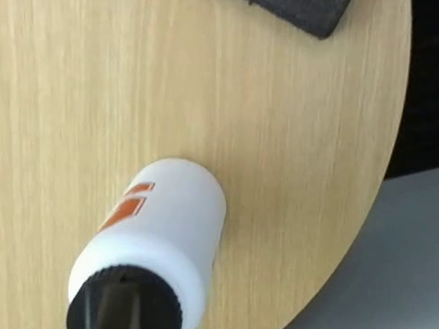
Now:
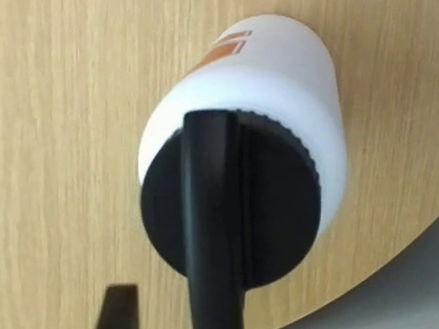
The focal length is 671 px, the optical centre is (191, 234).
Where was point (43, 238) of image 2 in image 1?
[5, 319]
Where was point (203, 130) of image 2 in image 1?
[99, 292]
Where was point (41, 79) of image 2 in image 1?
[4, 200]
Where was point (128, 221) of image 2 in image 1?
hidden
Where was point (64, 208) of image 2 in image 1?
[22, 296]
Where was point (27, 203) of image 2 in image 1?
out of view
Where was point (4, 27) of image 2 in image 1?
out of view
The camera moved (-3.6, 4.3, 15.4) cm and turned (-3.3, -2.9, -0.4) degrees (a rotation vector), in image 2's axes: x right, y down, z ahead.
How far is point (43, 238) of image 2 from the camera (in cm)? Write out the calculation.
In image 1: (5, 319)
Lens distortion: small
With the camera's turn undone = (5, 319) rotated by (3.3, 2.9, 0.4) degrees = (42, 278)
Shift in y = 278 − 238 = 40 px
Pixels from centre = 278 − 234 = 44 px
Depth = (focal length × move down − pixels from centre × move ahead) ÷ shift = (671 × 4.3 − 44 × 15.4) ÷ 40 = (2885.3 − 677.6) ÷ 40 = 2207.7 ÷ 40 = 55.2 cm
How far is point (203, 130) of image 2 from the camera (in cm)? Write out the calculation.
In image 1: (99, 292)
Lens distortion: small
With the camera's turn undone = (99, 292) rotated by (3.3, 2.9, 0.4) degrees = (133, 252)
Shift in y = 252 − 130 = 122 px
Pixels from centre = 252 − 234 = 18 px
Depth = (focal length × move down − pixels from centre × move ahead) ÷ shift = (671 × 4.3 − 18 × 15.4) ÷ 122 = (2885.3 − 277.2) ÷ 122 = 2608.1 ÷ 122 = 21.4 cm
